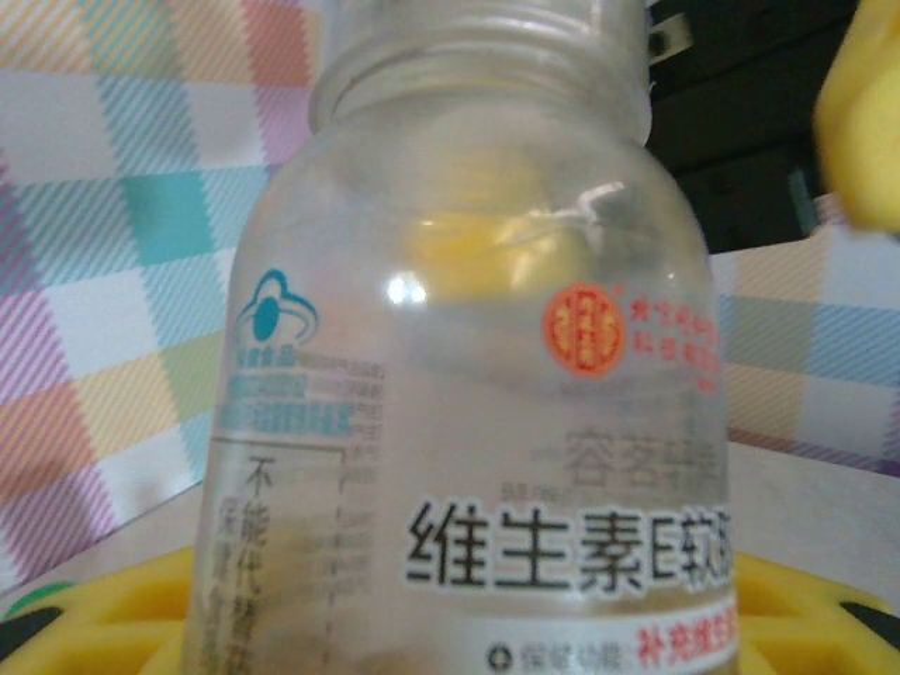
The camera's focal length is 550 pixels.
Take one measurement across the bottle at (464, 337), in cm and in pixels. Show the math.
Real span ≈ 5.3 cm
Opposite edges: (225, 337), (719, 337)
Span in pixels = 719 − 225 = 494 px
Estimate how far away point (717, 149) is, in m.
0.138
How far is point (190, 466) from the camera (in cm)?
62.3
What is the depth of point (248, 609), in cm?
4.9
